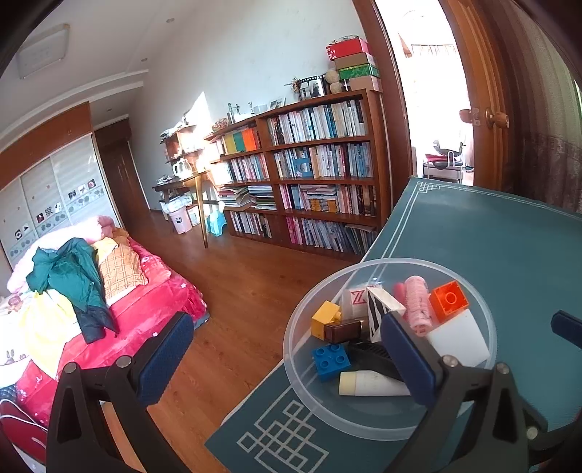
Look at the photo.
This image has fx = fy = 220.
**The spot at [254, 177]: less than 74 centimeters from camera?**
No

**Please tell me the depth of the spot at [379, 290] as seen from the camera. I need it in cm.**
21.4 centimeters

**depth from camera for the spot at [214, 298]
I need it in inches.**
56.9 inches

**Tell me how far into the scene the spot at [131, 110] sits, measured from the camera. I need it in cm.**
313.3 centimeters

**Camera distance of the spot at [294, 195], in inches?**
63.4 inches

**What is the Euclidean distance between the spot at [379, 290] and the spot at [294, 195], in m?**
1.463 meters

